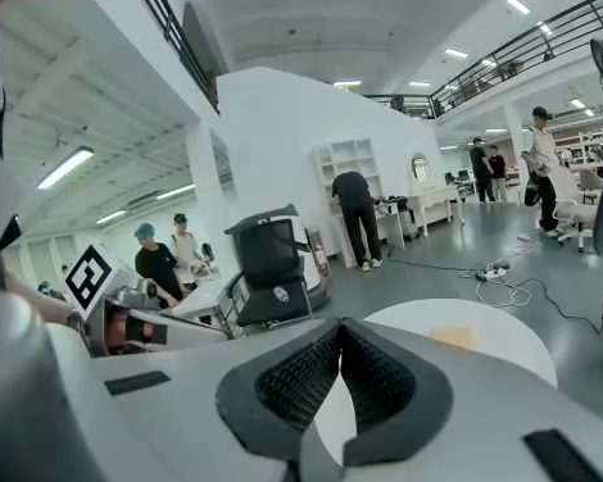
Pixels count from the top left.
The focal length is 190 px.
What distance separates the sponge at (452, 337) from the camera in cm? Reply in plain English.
In this image, the depth of the sponge at (452, 337) is roughly 32 centimetres.
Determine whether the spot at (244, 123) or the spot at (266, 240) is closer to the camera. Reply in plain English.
Of the spot at (244, 123) and the spot at (266, 240), the lower depth value goes to the spot at (266, 240).
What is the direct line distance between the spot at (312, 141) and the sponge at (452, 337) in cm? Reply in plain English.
The real-world distance between the spot at (312, 141) and the sponge at (452, 337) is approximately 312 centimetres.
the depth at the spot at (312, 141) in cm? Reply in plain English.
Along the camera's viewing axis, the spot at (312, 141) is 285 centimetres out.
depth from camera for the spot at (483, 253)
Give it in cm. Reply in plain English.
The spot at (483, 253) sits 167 centimetres from the camera.
